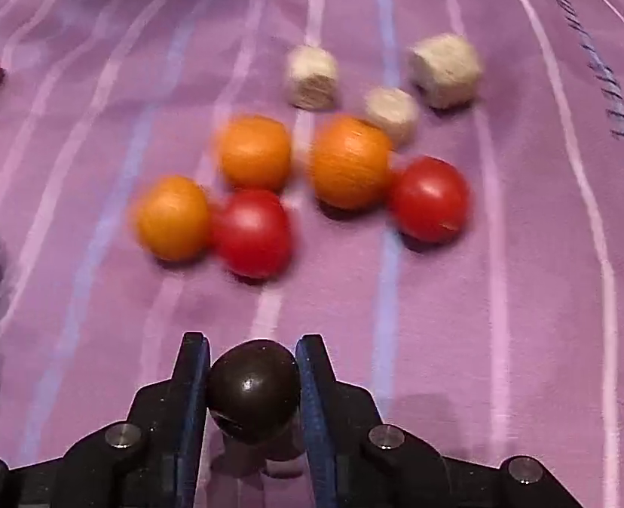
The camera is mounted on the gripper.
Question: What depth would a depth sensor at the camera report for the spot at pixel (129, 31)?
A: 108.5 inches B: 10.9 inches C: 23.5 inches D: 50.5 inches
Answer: B

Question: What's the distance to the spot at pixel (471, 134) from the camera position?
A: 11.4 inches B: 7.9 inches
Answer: B

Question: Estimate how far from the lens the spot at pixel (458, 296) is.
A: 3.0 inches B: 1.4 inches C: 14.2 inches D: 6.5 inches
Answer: D

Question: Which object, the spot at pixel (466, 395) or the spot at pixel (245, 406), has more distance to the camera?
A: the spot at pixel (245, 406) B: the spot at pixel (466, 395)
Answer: B

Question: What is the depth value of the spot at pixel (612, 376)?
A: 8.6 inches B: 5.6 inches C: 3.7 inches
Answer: B

